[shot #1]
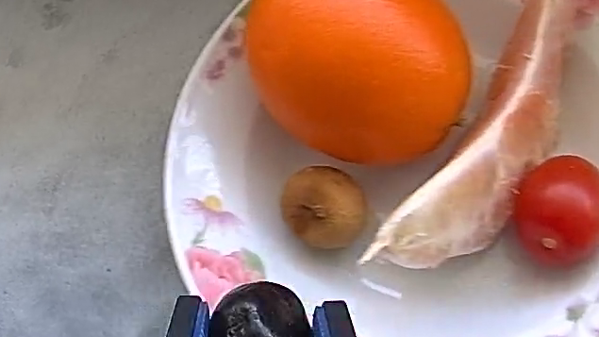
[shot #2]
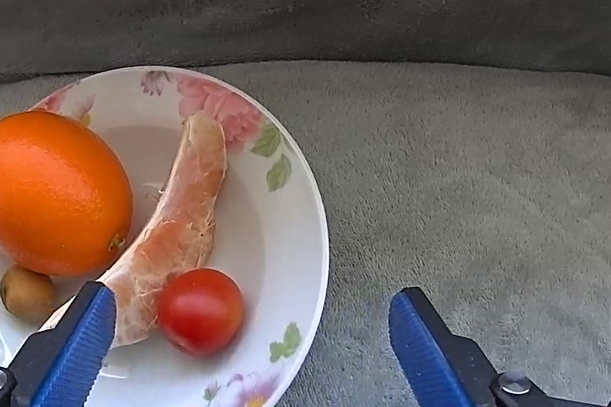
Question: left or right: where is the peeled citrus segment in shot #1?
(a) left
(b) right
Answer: (b) right

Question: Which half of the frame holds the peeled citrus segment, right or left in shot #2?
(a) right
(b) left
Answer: (b) left

